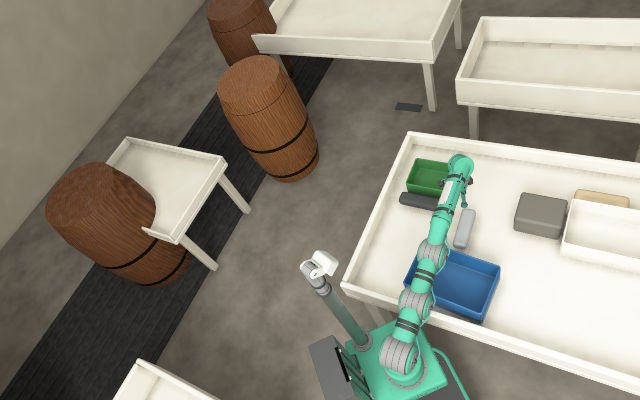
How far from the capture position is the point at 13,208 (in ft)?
14.600

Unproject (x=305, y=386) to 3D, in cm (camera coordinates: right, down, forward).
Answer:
(-9.1, 117.2, 280.0)

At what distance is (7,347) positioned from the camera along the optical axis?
3.704m

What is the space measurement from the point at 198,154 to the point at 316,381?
5.917 feet

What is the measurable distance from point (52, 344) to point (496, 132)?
12.676ft

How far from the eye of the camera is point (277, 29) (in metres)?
4.023

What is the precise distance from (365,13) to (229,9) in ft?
3.774

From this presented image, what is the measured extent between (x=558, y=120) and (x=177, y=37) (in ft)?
14.974

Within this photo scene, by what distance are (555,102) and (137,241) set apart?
9.385 feet

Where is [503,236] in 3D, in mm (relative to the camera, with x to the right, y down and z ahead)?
(879, 175, 2134)

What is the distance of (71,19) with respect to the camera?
4.560 meters

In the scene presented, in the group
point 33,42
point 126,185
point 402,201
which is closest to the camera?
point 402,201

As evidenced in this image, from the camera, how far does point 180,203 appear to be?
316.9 centimetres

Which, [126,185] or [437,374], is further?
[126,185]

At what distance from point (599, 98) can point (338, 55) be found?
185.9cm

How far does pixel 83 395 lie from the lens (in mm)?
3205

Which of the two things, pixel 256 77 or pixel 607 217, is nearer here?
pixel 607 217

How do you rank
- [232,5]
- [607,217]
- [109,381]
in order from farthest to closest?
[232,5] > [109,381] > [607,217]

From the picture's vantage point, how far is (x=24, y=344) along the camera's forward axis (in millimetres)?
3667

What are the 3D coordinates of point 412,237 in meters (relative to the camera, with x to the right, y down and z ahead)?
(0.472, 0.191, 2.275)

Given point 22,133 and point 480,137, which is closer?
point 480,137

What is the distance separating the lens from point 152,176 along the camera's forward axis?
342.1 centimetres

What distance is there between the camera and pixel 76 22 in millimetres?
4610
